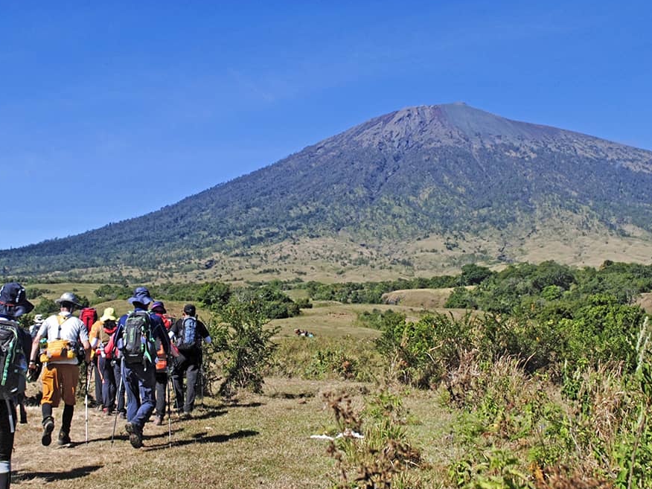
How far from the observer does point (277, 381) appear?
15261mm

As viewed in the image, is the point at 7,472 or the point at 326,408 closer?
the point at 7,472

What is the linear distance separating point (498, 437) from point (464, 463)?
131cm

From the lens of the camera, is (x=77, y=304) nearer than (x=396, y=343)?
Yes

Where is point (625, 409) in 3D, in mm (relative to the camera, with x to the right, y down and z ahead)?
(2339, 1295, 5542)

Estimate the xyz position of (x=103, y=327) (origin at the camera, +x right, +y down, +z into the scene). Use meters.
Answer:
(-3.18, 1.19, 9.97)

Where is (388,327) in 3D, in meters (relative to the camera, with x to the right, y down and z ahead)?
(1.35, 1.79, 15.22)

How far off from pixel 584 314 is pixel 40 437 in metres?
15.7

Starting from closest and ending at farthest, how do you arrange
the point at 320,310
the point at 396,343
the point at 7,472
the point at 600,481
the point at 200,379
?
the point at 600,481 → the point at 7,472 → the point at 200,379 → the point at 396,343 → the point at 320,310

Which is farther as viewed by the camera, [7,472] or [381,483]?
[7,472]

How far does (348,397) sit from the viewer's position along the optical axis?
4.10m

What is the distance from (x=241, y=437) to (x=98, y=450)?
1761mm

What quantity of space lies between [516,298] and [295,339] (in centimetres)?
3261

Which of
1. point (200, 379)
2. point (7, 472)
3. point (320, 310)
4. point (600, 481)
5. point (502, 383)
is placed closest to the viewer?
point (600, 481)

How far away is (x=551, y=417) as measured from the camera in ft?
19.8

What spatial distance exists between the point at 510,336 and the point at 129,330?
24.8 feet

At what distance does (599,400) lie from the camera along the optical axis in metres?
5.59

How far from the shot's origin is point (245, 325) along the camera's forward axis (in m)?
13.1

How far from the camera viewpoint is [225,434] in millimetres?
9042

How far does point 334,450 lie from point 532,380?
693cm

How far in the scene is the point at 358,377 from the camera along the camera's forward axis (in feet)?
50.5

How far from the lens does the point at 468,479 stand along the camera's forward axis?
158 inches

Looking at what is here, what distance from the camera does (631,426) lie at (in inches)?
187
